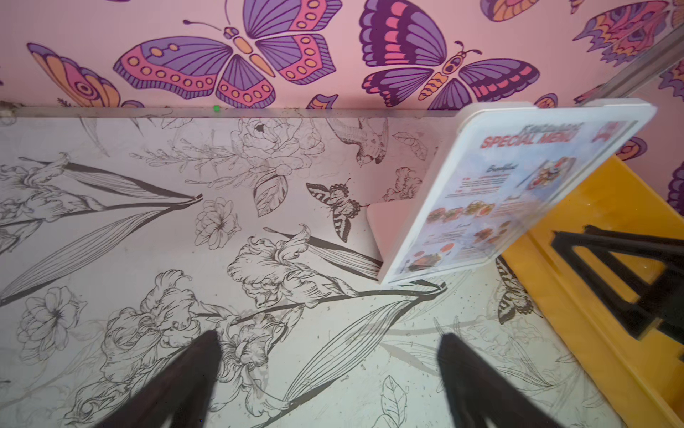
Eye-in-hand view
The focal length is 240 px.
In a straight line, how far is the white menu holder at (523, 152) from the fingertips (cm)?
About 18.8 cm
